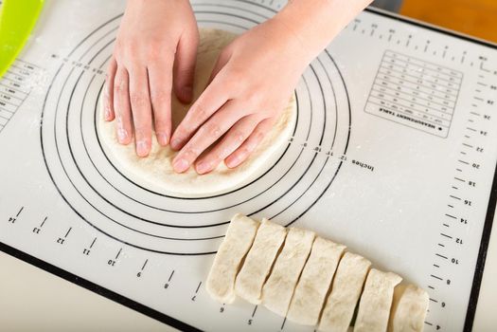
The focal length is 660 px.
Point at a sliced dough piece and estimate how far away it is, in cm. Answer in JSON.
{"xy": [314, 282], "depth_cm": 57.4}
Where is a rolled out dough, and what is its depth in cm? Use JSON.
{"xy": [165, 156], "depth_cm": 64.3}
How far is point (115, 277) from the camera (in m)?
0.592
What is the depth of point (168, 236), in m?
0.613
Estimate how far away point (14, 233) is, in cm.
61.1
